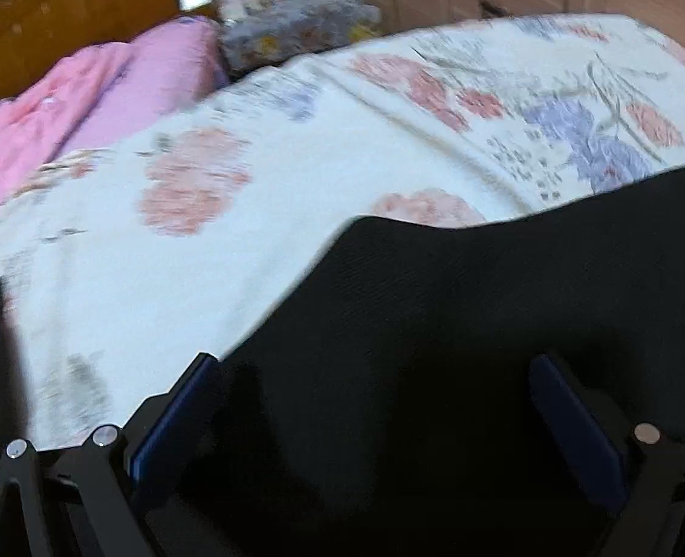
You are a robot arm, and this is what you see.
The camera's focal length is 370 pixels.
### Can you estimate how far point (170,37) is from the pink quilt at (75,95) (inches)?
My estimate is 14.2in.

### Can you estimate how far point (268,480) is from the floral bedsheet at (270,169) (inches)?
My estimate is 6.7in.

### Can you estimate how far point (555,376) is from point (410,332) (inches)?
My estimate is 1.9in.

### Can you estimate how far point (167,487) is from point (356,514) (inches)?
My estimate is 2.2in.

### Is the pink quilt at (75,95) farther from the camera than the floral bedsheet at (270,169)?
Yes

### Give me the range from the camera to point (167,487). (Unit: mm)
Approximately 75mm.

